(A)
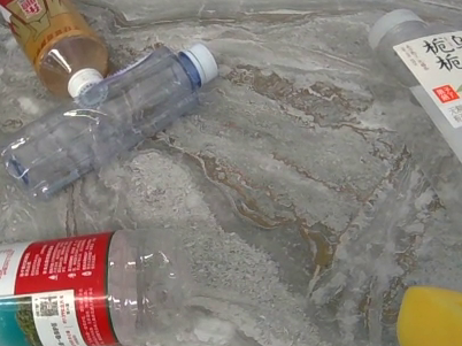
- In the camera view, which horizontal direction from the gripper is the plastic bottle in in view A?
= left
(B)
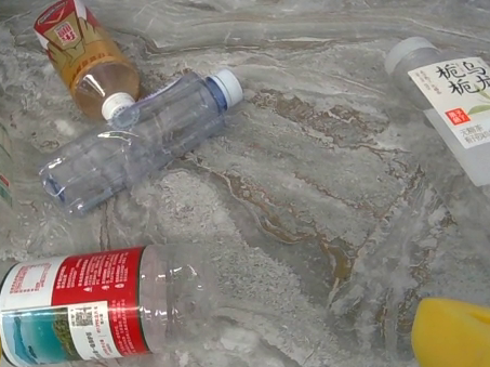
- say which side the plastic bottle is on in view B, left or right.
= left
